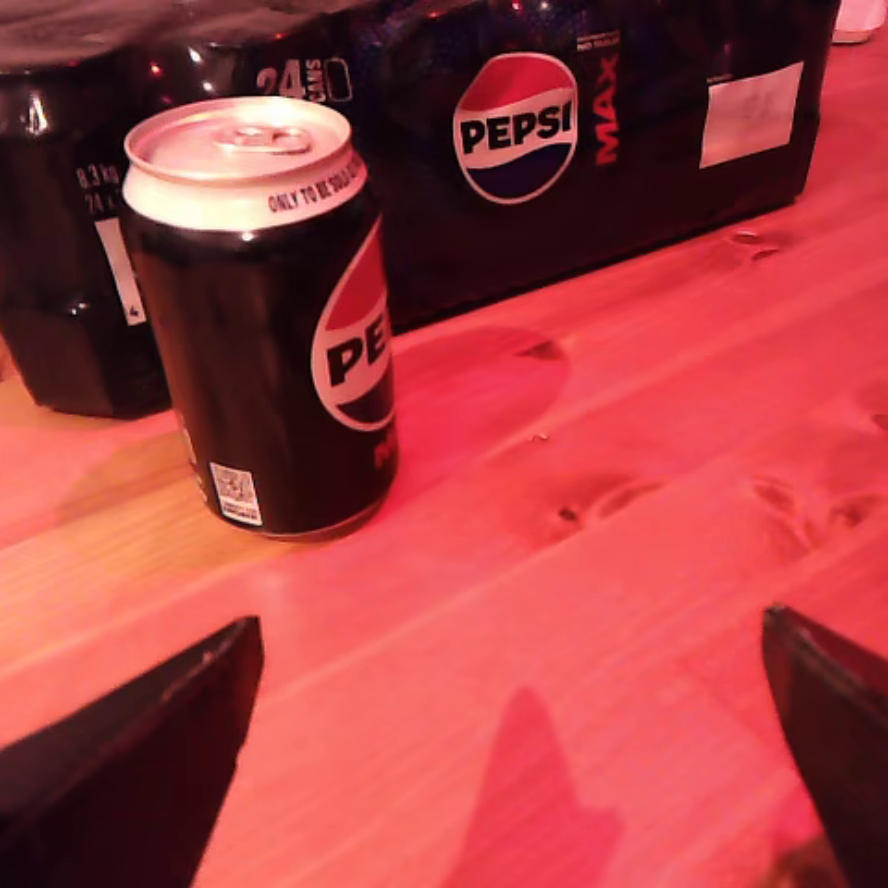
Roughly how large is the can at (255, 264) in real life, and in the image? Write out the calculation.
Physical span: about 12.2 cm
Endpoints: (239, 99), (282, 537)
Apparent span = sqrt((282 - 239)^2 + (537 - 99)^2) = 440 px
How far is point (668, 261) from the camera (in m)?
0.399
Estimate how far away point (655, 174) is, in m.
0.379
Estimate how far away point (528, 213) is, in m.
0.351
